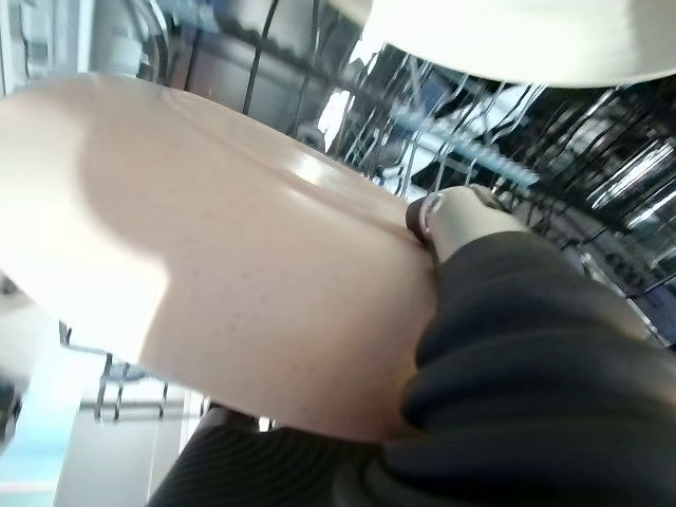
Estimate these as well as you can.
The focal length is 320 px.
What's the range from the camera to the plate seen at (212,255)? It's 2.7 in away.
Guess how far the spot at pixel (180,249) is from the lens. About 2.7 in from the camera.
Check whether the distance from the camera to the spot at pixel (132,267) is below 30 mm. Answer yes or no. No.
